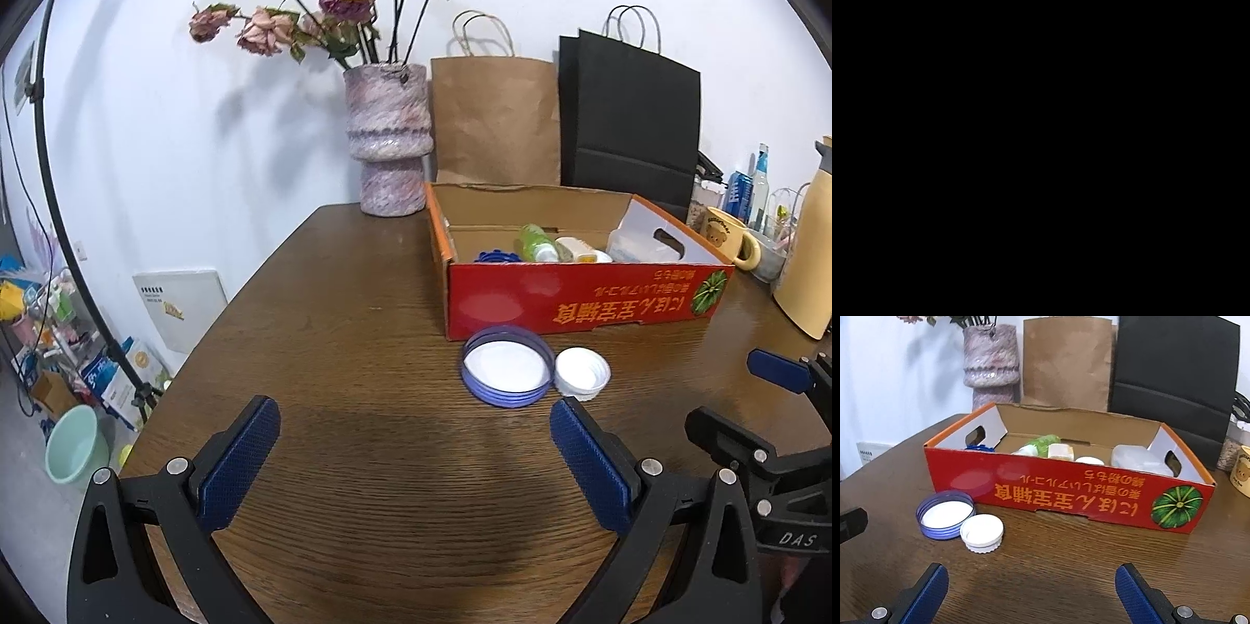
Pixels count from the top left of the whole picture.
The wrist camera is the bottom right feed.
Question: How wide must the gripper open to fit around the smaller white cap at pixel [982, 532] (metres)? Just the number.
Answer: 0.041

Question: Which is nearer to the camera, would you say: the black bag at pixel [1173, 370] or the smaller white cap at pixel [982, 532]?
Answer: smaller white cap

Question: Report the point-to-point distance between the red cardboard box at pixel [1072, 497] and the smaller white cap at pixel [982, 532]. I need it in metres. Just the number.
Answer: 0.096

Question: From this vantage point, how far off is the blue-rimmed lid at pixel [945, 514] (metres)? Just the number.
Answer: 0.244

